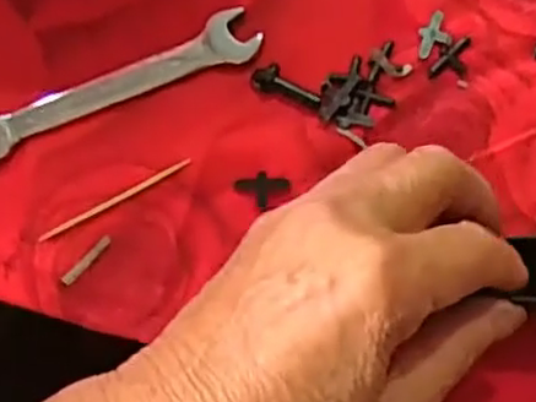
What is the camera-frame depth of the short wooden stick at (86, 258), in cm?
30.5
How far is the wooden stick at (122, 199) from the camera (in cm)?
30.9
